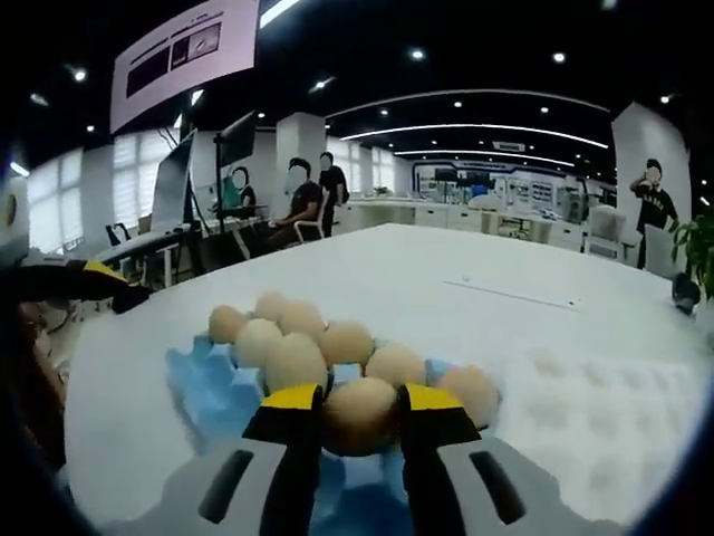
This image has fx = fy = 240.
- If I'm looking through this camera, how far away is the point at (360, 411)? No need to be exact. Spell it out.
- one hundred one millimetres
- What is the distance between the camera and the point at (209, 155)? No need to be exact. Spell it out.
- three thousand four hundred thirty millimetres
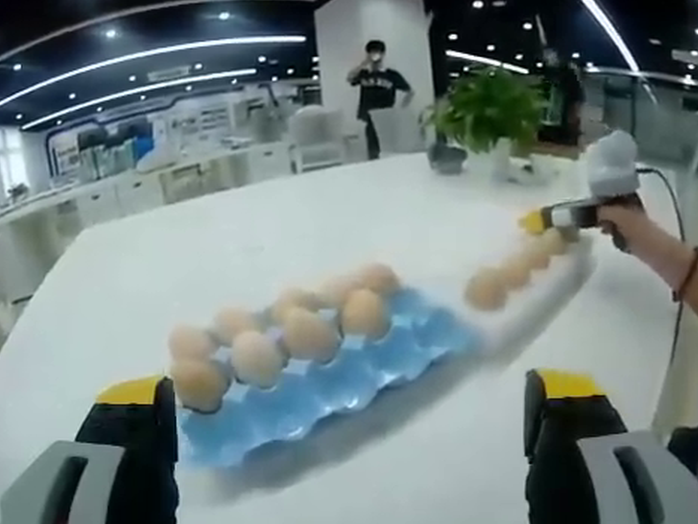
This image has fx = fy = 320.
- If I'm looking through this camera, how far away is the point at (564, 11)? No need to be exact. Spell it out.
- two thousand seven hundred seventy-one millimetres
- What is the distance between the camera and the point at (189, 204)? No need to be exact. Spell it out.
- nine hundred three millimetres
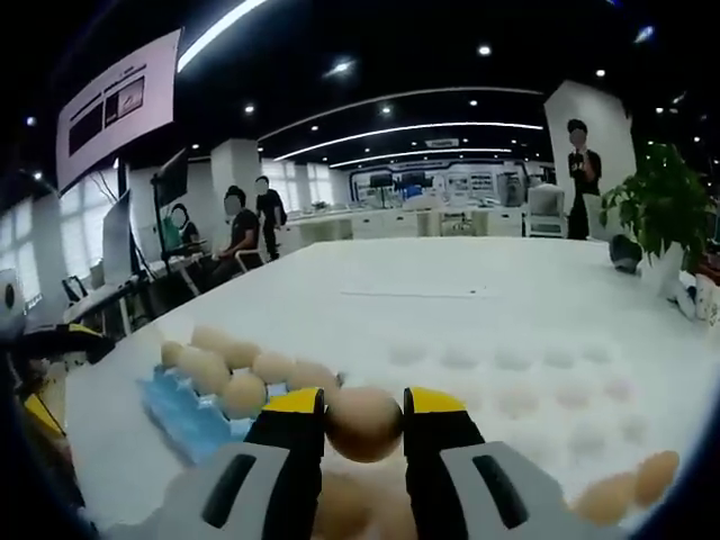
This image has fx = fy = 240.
- If I'm looking through this camera, how far away is the point at (407, 143)? No need to be exact. Spell it out.
- four thousand nine hundred twenty-nine millimetres
- What is the distance between the camera and the point at (327, 187)? No need to be exact. Spell it out.
- five thousand six hundred thirty-four millimetres
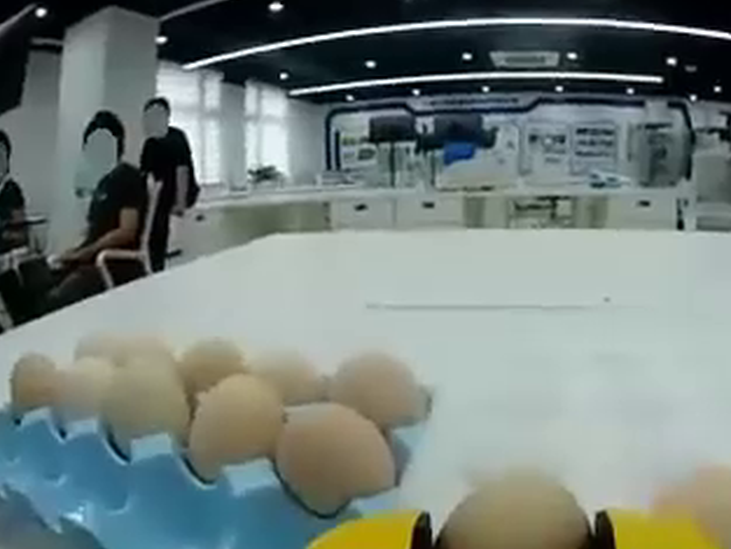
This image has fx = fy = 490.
- If I'm looking through this camera, how far away is the point at (475, 181)? No need to be exact. Spell it out.
- two thousand eight hundred eighty-three millimetres
- What is the distance between the camera and the point at (145, 92)? No need to be exact. Spell it out.
- four thousand one hundred nineteen millimetres
